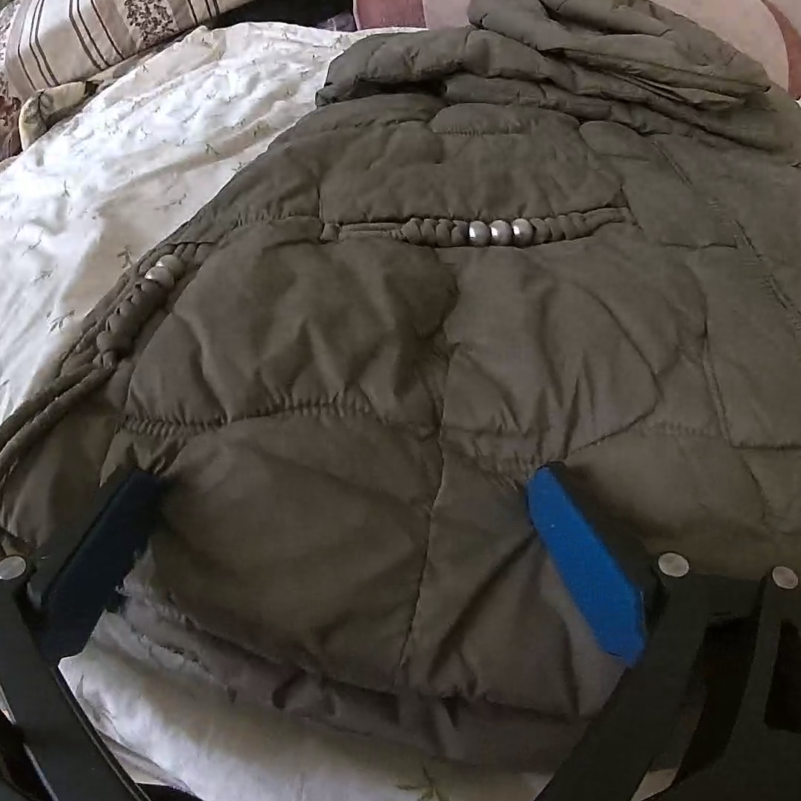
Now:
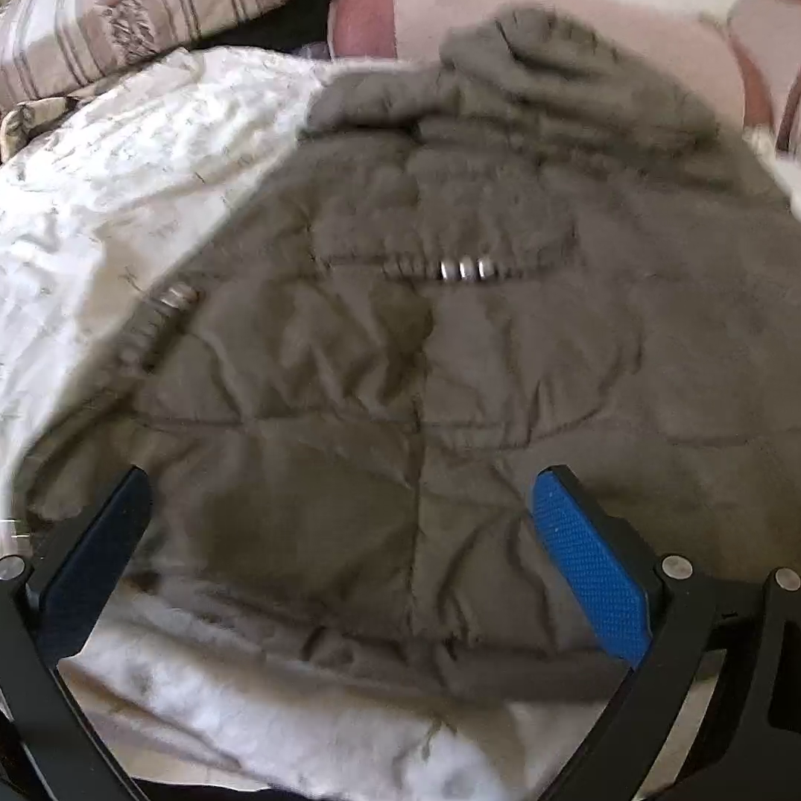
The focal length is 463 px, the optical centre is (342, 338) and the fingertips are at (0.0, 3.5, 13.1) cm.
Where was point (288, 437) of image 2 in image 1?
[276, 441]
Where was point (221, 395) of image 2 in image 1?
[201, 388]
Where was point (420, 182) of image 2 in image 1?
[445, 139]
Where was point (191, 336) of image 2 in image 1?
[173, 315]
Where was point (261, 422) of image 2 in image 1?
[245, 422]
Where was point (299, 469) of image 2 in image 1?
[287, 482]
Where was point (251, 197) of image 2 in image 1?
[257, 159]
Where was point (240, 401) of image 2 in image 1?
[221, 396]
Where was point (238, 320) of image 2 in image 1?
[223, 294]
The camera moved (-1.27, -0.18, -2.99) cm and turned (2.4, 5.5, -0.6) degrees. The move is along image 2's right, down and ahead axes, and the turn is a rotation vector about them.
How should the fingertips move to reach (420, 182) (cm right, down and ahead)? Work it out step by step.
Same point in image 1: (445, 139)
Lens distortion: too large to triangulate
Depth by eye ≈ 26.5 cm
Right of the camera ≈ 4.7 cm
Down from the camera ≈ -9.4 cm
From the fingertips = (right, down, depth) − fingertips = (4.7, -9.4, 26.5) − (0.0, 3.5, 13.1) = (4.7, -12.9, 13.4) cm
Between the fingers? no
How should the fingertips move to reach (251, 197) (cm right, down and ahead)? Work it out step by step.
Same point in image 1: (257, 159)
Lens distortion: small
Corrected for the turn = (257, 159) rotated by (-2.4, -5.5, 0.6) degrees = (214, 176)
Shift in x = 214 − 251 = -37 px
Pixels from centre = 214 − 342 = -128 px
Depth = (focal length × move right − pixels from centre × move ahead) / shift = (463 × (-1.27) − (-128) × (-2.99)) / (-37) = (-588.01 − 382.72) / (-37) = -970.73 / (-37) = 26.2 cm
Right of the camera ≈ -5.4 cm
Down from the camera ≈ -8.4 cm
From the fingertips = (right, down, depth) − fingertips = (-5.4, -8.4, 26.2) − (0.0, 3.5, 13.1) = (-5.4, -11.9, 13.1) cm
Between the fingers? no
